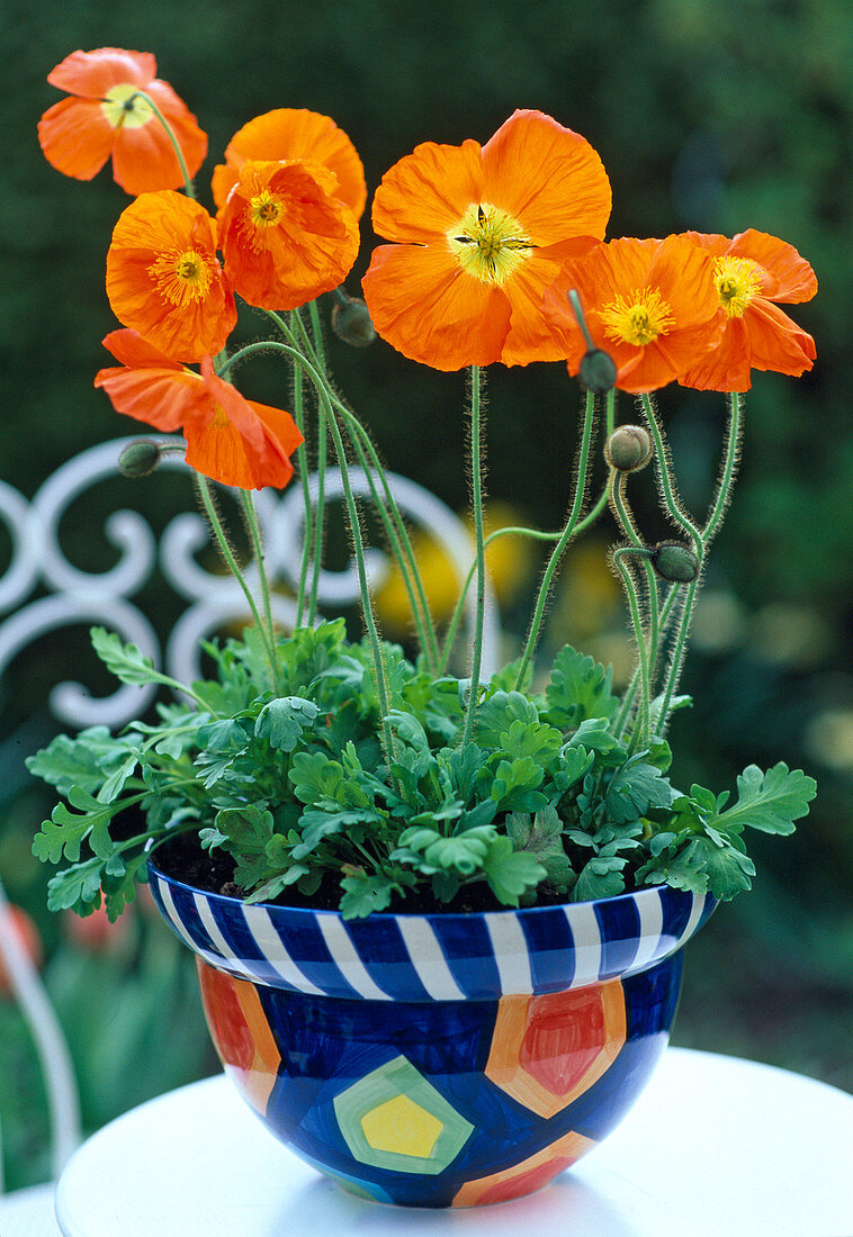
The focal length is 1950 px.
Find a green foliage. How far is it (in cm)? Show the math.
Location: (394, 806)
Edges: (35, 769), (802, 813)
Apparent span = sqrt((802 - 35)**2 + (813 - 769)**2) = 768 px
True span ~ 35.3 cm
Depth = focal length * true span / apparent span = 1950 * 35.3 / 768 = 89.6 cm
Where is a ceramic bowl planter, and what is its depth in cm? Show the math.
Location: (437, 1031)
Edges: (209, 1027), (665, 1037)
Apparent span = sqrt((665 - 209)**2 + (1037 - 1027)**2) = 456 px
True span ~ 20.2 cm
Depth = focal length * true span / apparent span = 1950 * 20.2 / 456 = 86.4 cm
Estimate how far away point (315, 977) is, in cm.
84.5
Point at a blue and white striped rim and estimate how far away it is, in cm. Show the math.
Location: (431, 941)
Edges: (169, 922), (683, 941)
Apparent span = sqrt((683 - 169)**2 + (941 - 922)**2) = 514 px
True span ~ 22.2 cm
Depth = focal length * true span / apparent span = 1950 * 22.2 / 514 = 84.2 cm
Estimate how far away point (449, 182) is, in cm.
86.9
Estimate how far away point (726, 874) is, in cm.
87.1
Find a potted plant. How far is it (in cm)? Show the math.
Location: (367, 767)
Edges: (323, 118), (454, 1200)
Apparent span = sqrt((454 - 323)**2 + (1200 - 118)**2) = 1090 px
True span ~ 48.8 cm
Depth = focal length * true span / apparent span = 1950 * 48.8 / 1090 = 87.3 cm
